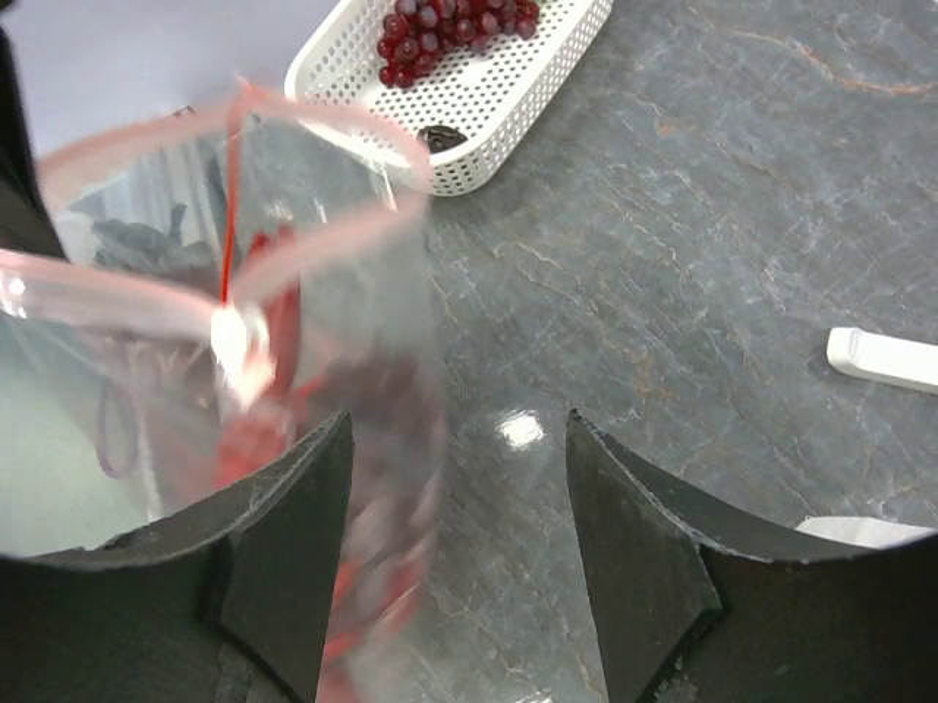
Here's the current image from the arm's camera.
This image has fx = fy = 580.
> At what distance from the camera does the white slider near (874, 358) appear? Round it.
41 cm
> Tell me the sideways distance I'd have to cover to line up with the white slider near (874, 358). Round it.
right by 30 cm
